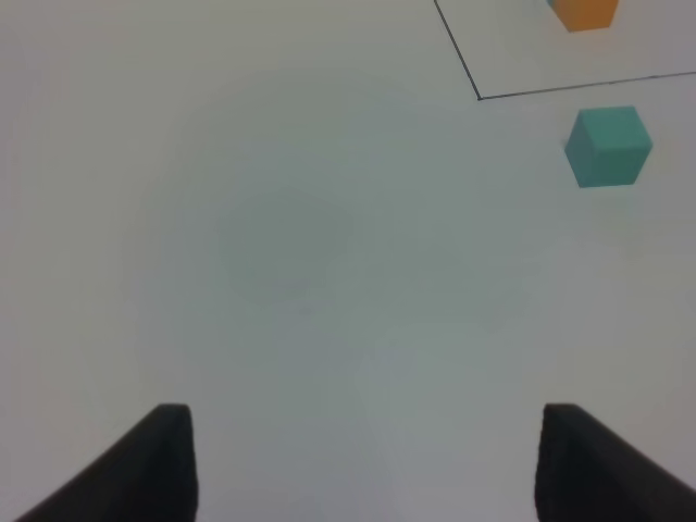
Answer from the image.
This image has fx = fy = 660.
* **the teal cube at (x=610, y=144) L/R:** right
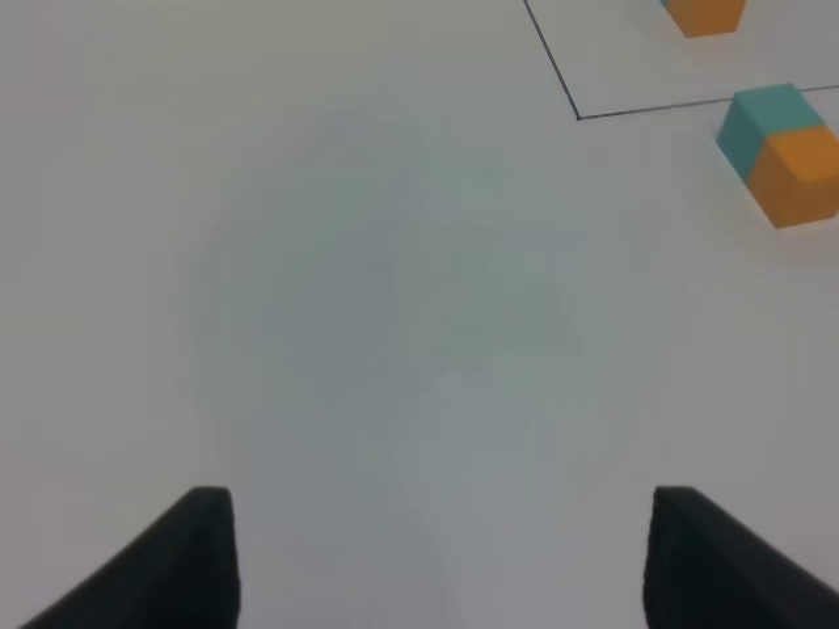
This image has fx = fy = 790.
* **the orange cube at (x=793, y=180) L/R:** right
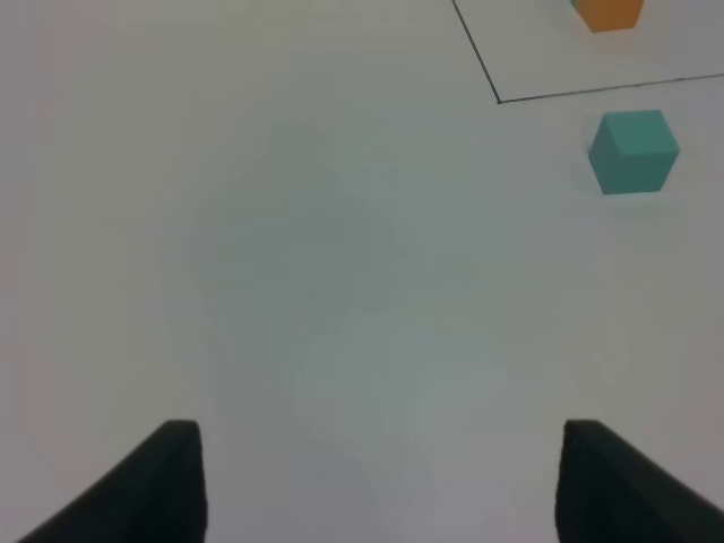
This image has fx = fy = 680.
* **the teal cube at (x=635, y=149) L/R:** right
